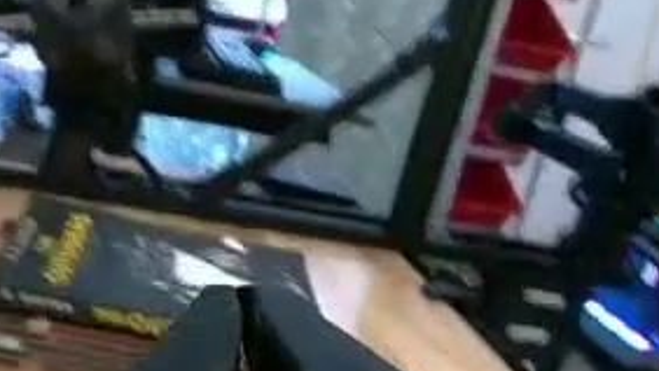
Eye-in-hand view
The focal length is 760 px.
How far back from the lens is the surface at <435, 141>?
Roughly 83.9 centimetres
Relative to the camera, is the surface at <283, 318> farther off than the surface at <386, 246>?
No
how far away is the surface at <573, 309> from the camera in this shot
Roughly 94.7 centimetres
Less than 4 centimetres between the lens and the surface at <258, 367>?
No
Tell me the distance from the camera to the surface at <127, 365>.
Roughly 41.9 centimetres
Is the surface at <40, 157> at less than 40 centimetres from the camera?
No
